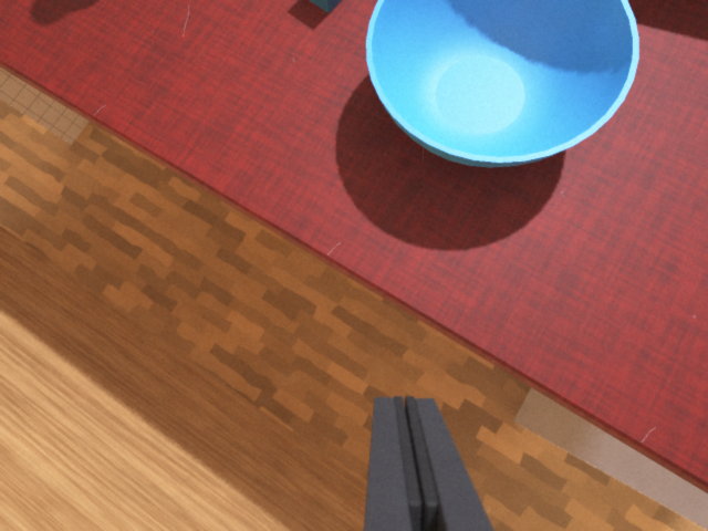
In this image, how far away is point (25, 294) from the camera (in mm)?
874

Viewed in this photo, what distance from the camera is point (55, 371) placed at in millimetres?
655

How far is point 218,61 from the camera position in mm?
294

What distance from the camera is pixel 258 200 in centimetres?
26.9

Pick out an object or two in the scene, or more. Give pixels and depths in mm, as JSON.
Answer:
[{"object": "bowl", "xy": [501, 73], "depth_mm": 268}]

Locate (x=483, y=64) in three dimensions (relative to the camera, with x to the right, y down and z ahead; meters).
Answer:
(0.086, -0.133, 0.270)

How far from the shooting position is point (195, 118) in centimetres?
28.6

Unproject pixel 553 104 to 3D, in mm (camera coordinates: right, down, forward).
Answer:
(123, -99, 253)

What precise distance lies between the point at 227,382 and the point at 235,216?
1.543ft

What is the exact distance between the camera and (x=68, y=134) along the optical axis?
4.197ft

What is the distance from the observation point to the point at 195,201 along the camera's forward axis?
4.019ft

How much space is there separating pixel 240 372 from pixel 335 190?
95.3 centimetres

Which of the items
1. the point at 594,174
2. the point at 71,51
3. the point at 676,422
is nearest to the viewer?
the point at 676,422

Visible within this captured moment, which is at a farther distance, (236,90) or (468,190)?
(236,90)

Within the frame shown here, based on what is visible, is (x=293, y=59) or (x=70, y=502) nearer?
(x=293, y=59)

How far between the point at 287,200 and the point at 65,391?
574 mm

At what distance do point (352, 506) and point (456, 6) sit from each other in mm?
885

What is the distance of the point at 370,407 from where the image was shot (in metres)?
1.057
